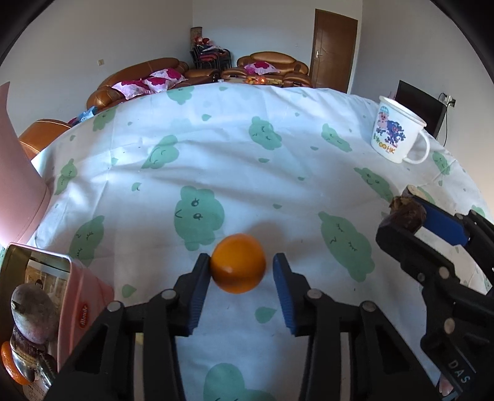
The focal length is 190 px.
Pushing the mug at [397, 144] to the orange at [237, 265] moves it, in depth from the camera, closer
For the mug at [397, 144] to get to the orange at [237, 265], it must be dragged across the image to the left.
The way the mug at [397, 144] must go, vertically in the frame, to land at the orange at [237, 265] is down.
